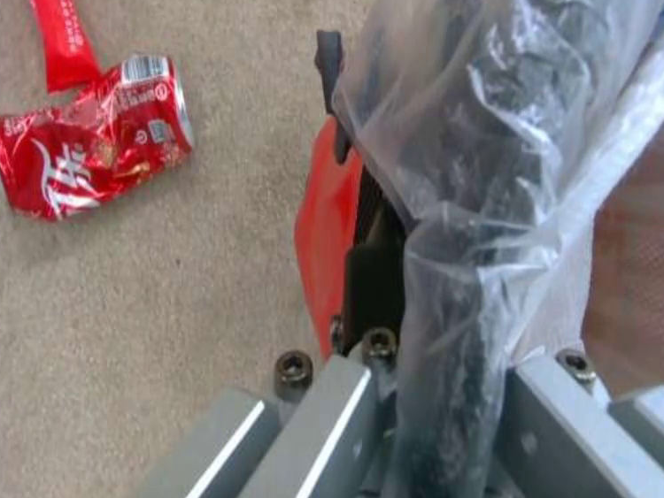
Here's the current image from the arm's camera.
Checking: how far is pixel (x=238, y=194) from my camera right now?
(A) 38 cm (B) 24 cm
(A)
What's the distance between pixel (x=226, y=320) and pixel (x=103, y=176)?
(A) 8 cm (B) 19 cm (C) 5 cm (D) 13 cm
(D)
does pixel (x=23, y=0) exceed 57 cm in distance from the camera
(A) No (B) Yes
(A)
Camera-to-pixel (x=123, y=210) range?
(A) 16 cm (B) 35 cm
(B)
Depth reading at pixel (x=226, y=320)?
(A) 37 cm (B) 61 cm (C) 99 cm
(A)
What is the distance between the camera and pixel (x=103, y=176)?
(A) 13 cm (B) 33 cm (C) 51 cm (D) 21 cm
(B)
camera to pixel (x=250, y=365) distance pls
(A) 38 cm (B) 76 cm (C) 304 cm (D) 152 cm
(A)
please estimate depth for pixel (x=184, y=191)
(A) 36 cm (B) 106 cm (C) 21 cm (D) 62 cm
(A)
